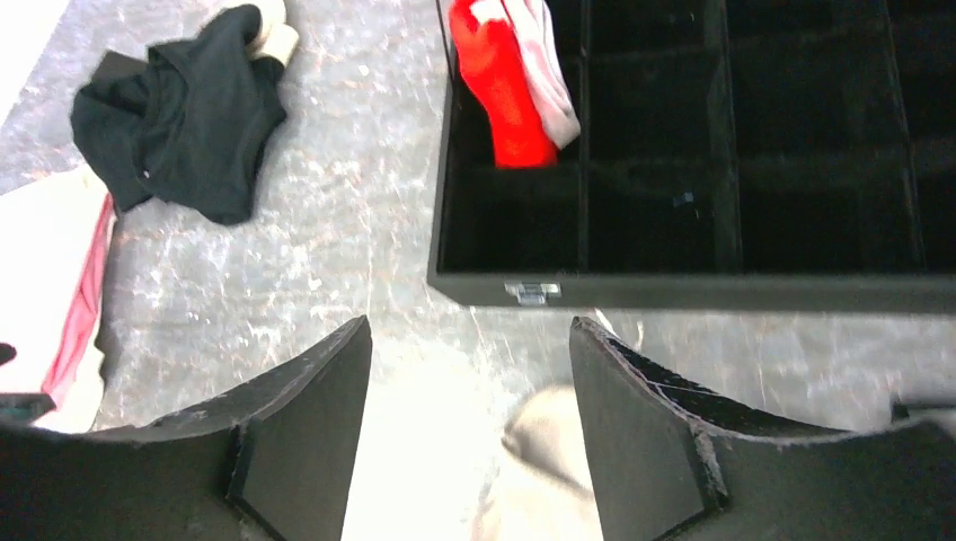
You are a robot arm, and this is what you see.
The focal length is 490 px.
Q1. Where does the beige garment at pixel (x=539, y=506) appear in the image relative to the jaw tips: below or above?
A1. below

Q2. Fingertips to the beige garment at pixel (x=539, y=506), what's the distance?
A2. 0.174 m

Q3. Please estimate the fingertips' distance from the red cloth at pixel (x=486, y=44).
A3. 0.204 m

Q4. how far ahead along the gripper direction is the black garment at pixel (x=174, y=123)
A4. 0.298 m

